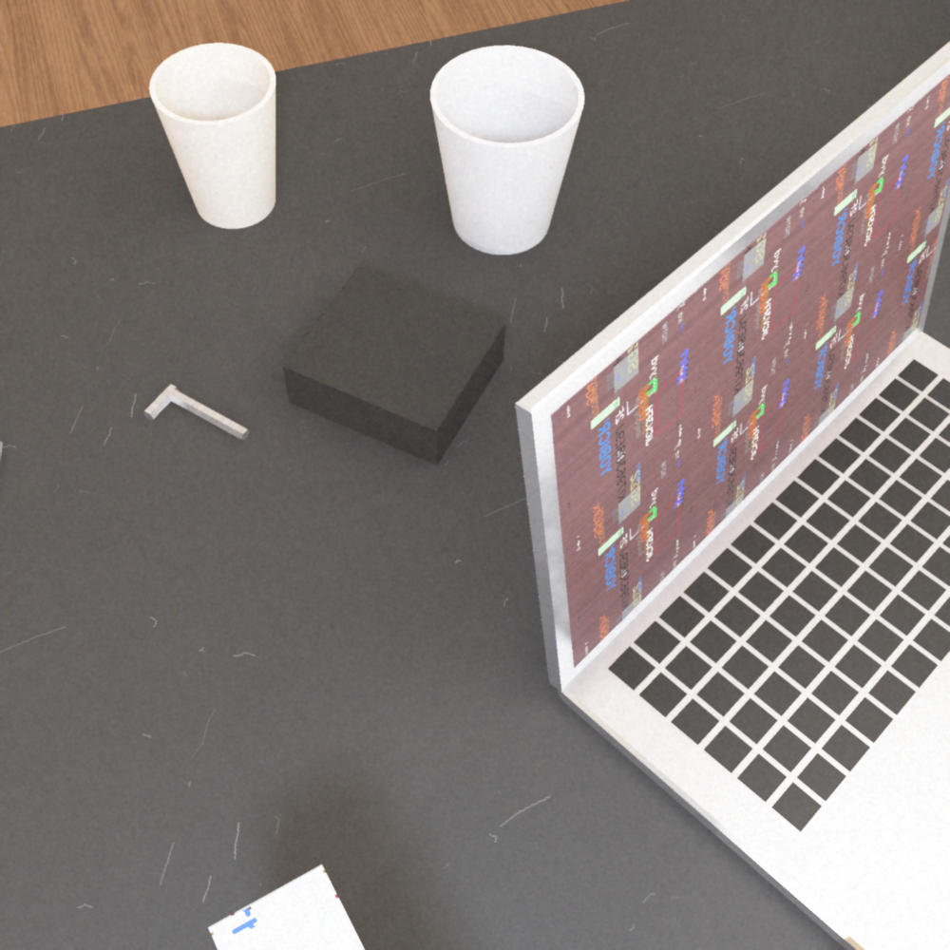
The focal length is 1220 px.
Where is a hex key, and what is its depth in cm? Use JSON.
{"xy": [195, 408], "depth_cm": 66.3}
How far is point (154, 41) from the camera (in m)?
2.061
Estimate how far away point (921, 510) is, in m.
0.626
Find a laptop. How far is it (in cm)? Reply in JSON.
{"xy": [776, 529], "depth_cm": 61.9}
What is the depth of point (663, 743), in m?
0.555
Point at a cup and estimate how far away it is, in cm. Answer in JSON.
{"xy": [227, 147], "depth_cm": 68.4}
